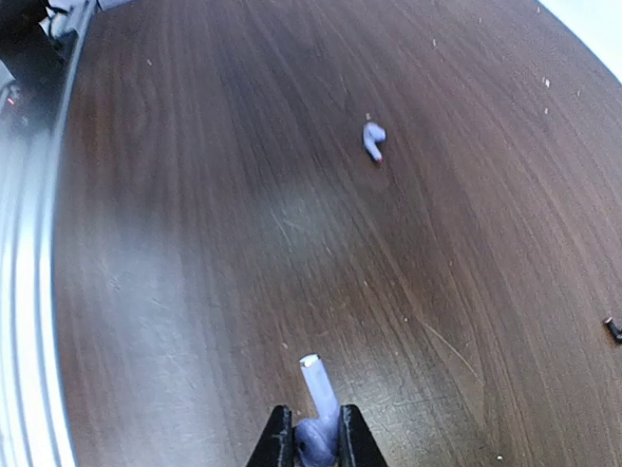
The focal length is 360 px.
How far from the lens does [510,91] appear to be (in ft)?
1.037

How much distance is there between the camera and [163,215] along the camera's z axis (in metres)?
0.254

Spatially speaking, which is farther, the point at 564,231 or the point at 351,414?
the point at 564,231

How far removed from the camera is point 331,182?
0.265 m

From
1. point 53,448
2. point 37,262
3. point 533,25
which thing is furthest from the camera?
point 533,25

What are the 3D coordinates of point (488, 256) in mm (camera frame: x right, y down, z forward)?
(129, 17, 240)

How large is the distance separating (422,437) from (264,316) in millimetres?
127

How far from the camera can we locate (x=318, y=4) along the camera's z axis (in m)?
0.376

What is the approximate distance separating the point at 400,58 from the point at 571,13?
384 mm

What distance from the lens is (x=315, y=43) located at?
33.9cm

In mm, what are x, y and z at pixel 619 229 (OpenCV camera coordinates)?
(288, -3, 249)

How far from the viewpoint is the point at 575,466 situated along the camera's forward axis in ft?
0.557

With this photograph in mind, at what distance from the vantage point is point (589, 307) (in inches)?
8.66

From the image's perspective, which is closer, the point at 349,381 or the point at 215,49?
the point at 349,381

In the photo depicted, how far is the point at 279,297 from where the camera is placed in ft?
0.749

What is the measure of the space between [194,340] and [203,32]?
1.094 feet

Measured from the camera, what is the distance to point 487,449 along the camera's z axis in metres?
0.183

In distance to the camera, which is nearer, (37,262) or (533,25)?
(37,262)

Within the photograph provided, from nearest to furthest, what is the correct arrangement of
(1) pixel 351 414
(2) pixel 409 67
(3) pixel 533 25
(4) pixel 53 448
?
(1) pixel 351 414 → (4) pixel 53 448 → (2) pixel 409 67 → (3) pixel 533 25

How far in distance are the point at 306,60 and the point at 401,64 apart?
0.313 ft

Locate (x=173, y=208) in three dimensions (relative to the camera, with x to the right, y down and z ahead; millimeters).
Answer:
(-103, -19, 256)

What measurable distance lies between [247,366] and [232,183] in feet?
0.438

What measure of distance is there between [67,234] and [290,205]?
0.186m
